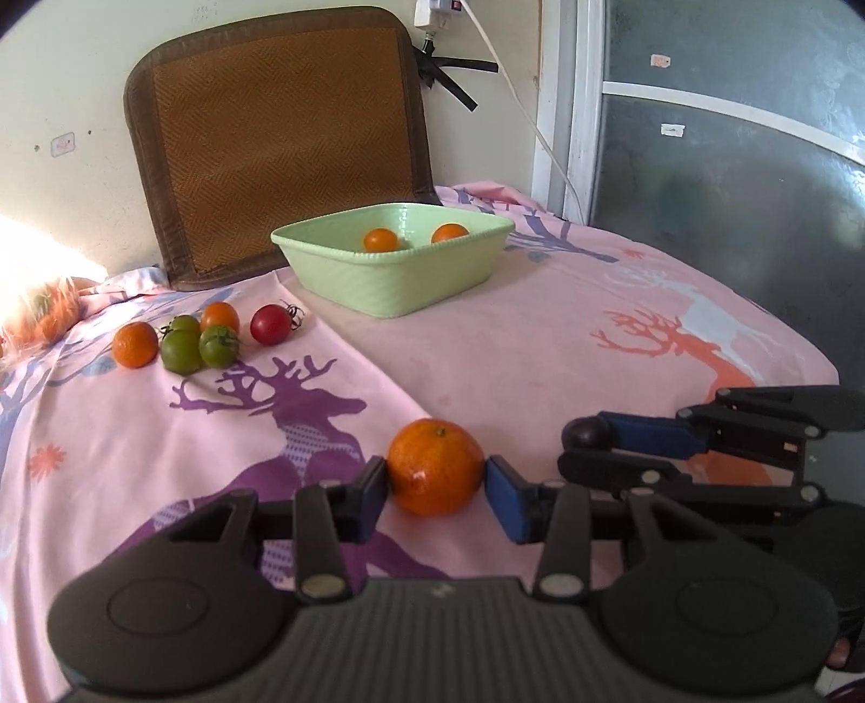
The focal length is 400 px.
Suppose the orange @ x=433, y=459 doesn't move. Would the orange-coloured tomato @ x=217, y=313 have to travel farther from the camera or closer to the camera to reach it? closer
vertically in the picture, does the orange @ x=433, y=459 go down or up to reach the dark green tomato @ x=217, y=345? up
Imagine someone sliding the dark green tomato @ x=217, y=345 over to the orange @ x=433, y=459. Right or left, in the image? right
The pale green basket @ x=394, y=284 is the destination. Which way should the dark green tomato @ x=217, y=345 be pushed: left or right? right
On screen, must the orange @ x=433, y=459 move down or up to reach the pale green basket @ x=394, y=284? up
Is the orange @ x=433, y=459 small enough across to fit between gripper fingers set to 2cm? Answer yes or no. no
Starting from the orange @ x=433, y=459, which way in the image do you go to reach the orange-coloured tomato @ x=217, y=313: up or down? up
With the orange-coloured tomato @ x=217, y=313 as the goal, is the required motion of the pale green basket @ x=394, y=284 to the left or to the right in the image? left
